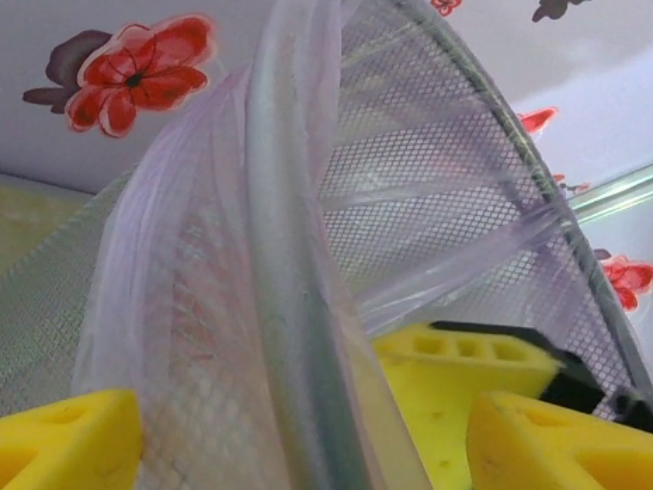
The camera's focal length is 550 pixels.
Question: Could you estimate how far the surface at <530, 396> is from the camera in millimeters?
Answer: 167

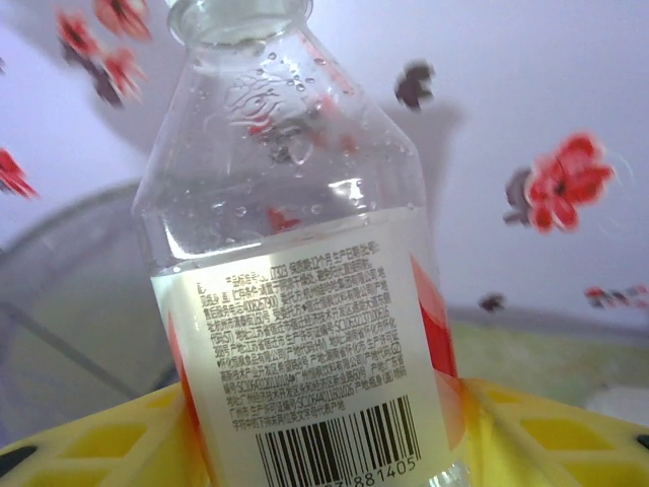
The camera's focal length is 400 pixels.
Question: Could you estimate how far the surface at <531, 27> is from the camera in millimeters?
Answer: 292

